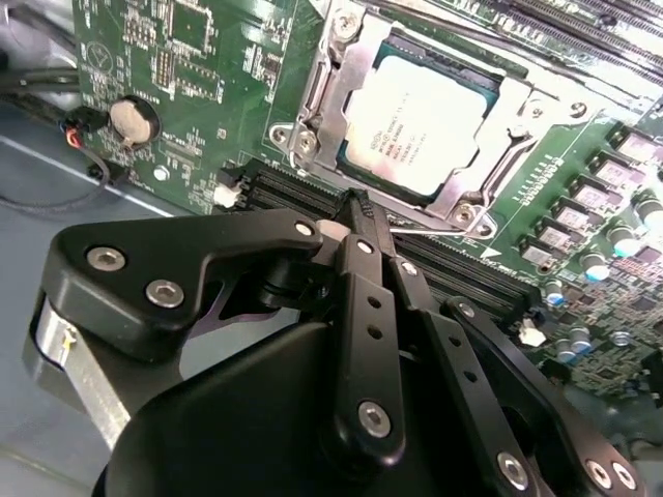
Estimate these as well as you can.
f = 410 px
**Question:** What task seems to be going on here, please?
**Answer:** The robotic hand seems to be reaching in to work on computer hardware, perhaps to assemble or service it.

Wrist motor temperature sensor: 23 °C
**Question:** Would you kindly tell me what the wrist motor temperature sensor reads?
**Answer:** The wrist motor temperature sensor reads 23 °C.

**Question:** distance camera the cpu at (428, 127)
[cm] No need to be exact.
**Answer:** 15 centimeters.

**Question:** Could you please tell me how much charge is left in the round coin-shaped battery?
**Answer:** I'm sorry, but I can't tell how much charge the battery has left from a photo.

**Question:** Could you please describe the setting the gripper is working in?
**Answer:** It is working over a green circuit board fitted with electronic components, with a grey surface beside it.

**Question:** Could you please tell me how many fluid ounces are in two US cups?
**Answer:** 16 US fluid ounces.

